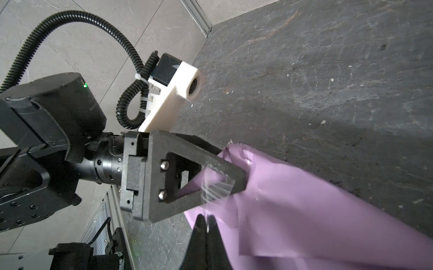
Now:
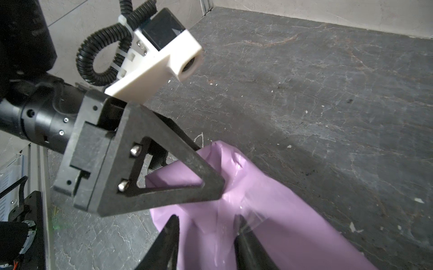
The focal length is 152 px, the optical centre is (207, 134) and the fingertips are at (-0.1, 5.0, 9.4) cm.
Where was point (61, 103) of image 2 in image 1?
[114, 149]
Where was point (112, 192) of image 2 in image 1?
[155, 202]
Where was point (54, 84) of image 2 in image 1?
[108, 138]
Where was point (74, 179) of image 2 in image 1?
[130, 198]
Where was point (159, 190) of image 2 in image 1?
[191, 193]
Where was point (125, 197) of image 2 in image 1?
[166, 204]
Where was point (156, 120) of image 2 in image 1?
[174, 137]
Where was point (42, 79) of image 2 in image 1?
[101, 137]
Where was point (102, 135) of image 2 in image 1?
[140, 161]
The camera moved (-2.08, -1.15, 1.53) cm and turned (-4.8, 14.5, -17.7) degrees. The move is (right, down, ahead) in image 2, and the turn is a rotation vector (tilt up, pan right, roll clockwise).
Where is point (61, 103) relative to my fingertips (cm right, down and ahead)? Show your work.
Match in image 1: (114, 149)
Lens distortion: small
Without the rotation = (114, 149) rotated by (4.8, -14.5, 17.7) degrees = (52, 96)
Shift in x = 52 - 61 = -9 px, too small to triangulate
Depth by eye ≈ 11.7 cm
Right of the camera = (x - centre x) · depth / focal length = (61 - 207) · 11.7 / 152 = -11.2 cm
Down from the camera = (y - centre y) · depth / focal length = (103 - 134) · 11.7 / 152 = -2.4 cm
From the fingertips = (right, down, depth) - fingertips = (-11.2, -2.4, 11.7) - (-0.1, 5.0, 9.4) = (-11.1, -7.4, 2.3) cm
Is that point where the fingertips would close? no
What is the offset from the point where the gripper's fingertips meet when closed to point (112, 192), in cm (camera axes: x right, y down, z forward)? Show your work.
Match in image 1: (155, 202)
Lens distortion: small, but non-square pixels can throw off triangulation
Depth by eye ≈ 9.1 cm
Right of the camera ≈ -5.7 cm
Down from the camera ≈ 3.2 cm
From the fingertips = (right, down, depth) - fingertips = (-5.7, 3.2, 9.1) - (-0.1, 5.0, 9.4) = (-5.6, -1.8, -0.3) cm
Is that point where the fingertips would close? no
